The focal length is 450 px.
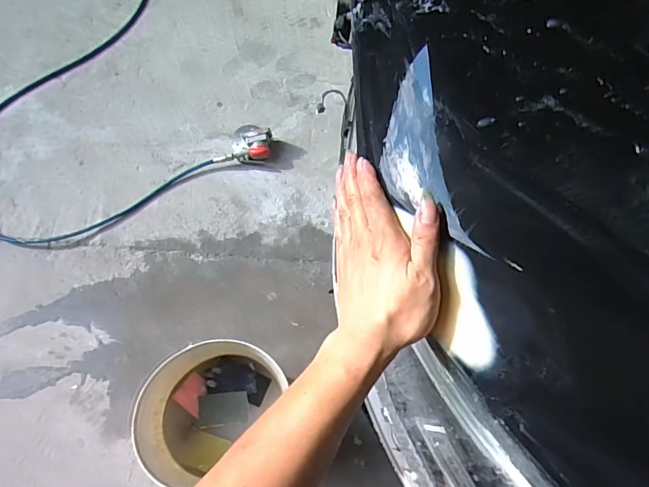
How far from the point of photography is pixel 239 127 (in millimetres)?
1505

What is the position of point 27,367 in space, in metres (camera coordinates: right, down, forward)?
(-0.839, 0.351, 1.240)

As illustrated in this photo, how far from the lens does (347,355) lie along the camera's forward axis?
34.2 cm

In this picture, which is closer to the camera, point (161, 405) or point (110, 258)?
point (161, 405)

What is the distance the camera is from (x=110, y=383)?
4.028ft

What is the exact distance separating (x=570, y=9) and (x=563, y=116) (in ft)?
0.32

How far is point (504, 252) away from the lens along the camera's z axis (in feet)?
1.11

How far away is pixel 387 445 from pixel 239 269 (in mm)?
700

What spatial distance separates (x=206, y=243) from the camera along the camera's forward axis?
1.39m

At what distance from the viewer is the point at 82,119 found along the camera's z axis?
154.2cm

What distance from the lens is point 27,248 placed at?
4.496ft

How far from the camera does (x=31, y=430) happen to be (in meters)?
1.16

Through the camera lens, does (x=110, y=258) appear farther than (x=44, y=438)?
Yes

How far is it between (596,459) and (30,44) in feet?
6.67

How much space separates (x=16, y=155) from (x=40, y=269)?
1.461 ft

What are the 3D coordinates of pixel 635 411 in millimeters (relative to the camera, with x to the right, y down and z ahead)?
(206, 111, 303)

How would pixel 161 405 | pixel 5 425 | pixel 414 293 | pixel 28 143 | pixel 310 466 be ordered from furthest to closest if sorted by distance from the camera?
pixel 28 143
pixel 5 425
pixel 161 405
pixel 414 293
pixel 310 466

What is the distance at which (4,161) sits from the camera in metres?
1.47

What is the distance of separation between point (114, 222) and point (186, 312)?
38.3 cm

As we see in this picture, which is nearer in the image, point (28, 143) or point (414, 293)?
point (414, 293)

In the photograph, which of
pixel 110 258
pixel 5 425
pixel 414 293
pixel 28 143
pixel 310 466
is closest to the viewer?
pixel 310 466

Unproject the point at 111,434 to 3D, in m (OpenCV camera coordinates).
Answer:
(-0.570, 0.509, 1.178)

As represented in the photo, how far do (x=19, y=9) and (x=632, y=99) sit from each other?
2020 millimetres
